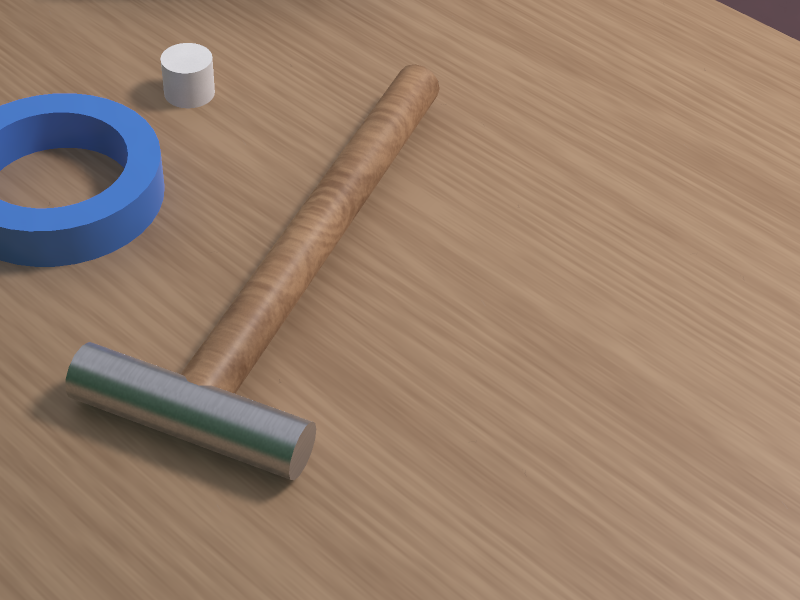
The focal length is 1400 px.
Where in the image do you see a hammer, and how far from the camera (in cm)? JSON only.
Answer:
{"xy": [258, 312], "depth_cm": 64.4}

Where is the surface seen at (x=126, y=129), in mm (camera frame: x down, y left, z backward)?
(-89, 143, -734)

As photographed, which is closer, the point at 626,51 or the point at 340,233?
the point at 340,233

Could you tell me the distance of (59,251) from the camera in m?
0.688

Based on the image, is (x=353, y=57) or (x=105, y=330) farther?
(x=353, y=57)

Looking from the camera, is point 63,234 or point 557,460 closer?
point 557,460

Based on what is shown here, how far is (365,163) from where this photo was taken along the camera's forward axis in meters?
0.722

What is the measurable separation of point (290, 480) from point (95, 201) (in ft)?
0.605

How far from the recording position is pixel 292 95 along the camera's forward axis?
79.8 centimetres

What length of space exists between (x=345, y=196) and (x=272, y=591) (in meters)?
0.219

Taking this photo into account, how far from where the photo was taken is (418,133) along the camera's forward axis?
2.553 ft

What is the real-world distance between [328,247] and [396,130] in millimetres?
92

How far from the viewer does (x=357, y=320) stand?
676mm

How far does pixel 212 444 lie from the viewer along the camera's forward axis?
60.3 centimetres

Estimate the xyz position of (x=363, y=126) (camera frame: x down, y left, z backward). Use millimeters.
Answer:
(-92, 19, -744)

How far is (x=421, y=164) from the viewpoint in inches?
29.91

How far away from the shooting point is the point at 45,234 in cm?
67.9

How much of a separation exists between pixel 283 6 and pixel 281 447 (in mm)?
362
